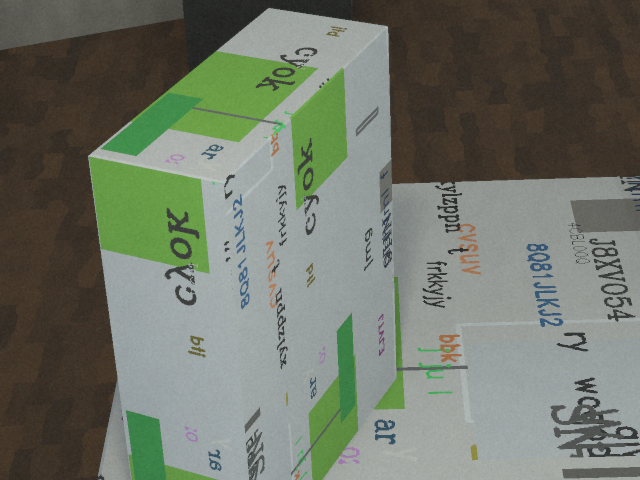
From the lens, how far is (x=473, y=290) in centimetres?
95.3

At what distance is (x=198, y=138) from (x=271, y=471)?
16.6 centimetres

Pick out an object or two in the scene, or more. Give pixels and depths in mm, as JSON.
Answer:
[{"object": "box", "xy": [253, 254], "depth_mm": 689}]

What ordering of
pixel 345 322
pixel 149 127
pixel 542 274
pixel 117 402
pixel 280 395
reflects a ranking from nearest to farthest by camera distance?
pixel 149 127, pixel 280 395, pixel 345 322, pixel 117 402, pixel 542 274

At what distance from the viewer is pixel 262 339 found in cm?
71.4

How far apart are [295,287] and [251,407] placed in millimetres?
58

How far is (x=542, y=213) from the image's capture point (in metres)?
1.02

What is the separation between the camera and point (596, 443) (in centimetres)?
82.7

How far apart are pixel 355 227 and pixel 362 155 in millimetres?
36

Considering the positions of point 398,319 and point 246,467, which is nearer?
point 246,467

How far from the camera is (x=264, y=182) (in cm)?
68.5

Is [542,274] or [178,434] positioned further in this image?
[542,274]

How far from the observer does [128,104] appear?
2.78 m

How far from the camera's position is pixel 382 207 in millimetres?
814

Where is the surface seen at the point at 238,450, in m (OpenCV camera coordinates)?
(-0.036, 0.093, 0.724)

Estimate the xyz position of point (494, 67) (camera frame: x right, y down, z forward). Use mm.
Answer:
(303, -299, 2838)

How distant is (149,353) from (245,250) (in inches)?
2.89

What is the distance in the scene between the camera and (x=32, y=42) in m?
3.01
